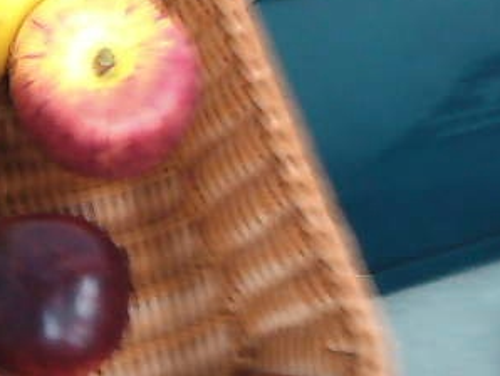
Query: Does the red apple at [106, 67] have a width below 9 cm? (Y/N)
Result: Y
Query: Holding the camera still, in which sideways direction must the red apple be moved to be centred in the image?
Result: Right
